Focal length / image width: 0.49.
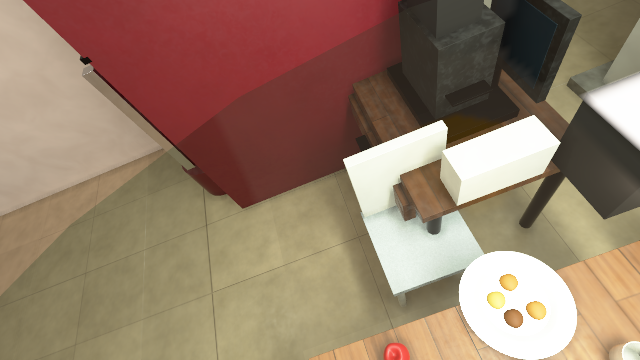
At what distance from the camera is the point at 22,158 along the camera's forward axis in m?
2.89

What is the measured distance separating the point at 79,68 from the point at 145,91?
1.31 meters

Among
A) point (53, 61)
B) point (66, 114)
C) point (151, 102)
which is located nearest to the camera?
point (151, 102)

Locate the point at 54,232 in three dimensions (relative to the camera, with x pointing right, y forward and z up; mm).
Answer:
(-2457, 3029, -486)

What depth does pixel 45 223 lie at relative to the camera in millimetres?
3124

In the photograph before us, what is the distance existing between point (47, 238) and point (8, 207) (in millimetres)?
735

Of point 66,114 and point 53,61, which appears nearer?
point 53,61

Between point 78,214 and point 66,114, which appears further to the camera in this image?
point 78,214

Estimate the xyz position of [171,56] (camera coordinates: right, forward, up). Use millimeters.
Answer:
(-672, 1481, 559)

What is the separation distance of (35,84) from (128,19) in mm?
1735

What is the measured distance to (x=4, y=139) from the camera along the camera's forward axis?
270.0 cm

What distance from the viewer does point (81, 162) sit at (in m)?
3.10

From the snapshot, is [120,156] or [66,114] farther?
[120,156]

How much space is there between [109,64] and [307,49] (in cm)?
89.6

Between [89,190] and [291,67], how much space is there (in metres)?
2.68

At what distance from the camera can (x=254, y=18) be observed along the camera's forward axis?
1447mm

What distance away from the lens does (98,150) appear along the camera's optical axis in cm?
304.2

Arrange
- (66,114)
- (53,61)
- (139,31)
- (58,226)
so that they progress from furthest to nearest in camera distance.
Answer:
1. (58,226)
2. (66,114)
3. (53,61)
4. (139,31)

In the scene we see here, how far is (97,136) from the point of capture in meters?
2.92

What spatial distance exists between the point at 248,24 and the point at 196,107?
531 mm

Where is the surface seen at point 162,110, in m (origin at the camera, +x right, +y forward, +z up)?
(-0.814, 1.691, 0.359)

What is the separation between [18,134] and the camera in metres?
2.70

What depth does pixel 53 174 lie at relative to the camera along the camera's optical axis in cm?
312.0
